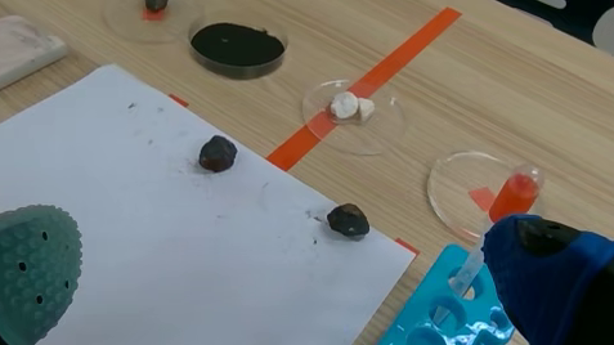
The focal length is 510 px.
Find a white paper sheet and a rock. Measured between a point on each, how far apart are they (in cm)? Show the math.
White paper sheet: at (222, 301), depth ≈ 31.5 cm
Rock: at (218, 153), depth ≈ 36.3 cm
Offset in the image plane ≈ 9.9 cm
Depth offset = 36.3 - 31.5 = 4.8 cm
Straight-line distance = sqrt(offset in the image plane^2 + depth offset^2) = sqrt(9.9^2 + 4.8^2) = 11.0 cm
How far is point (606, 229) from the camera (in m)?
0.408
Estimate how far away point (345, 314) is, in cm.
32.3
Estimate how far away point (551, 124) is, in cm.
47.8
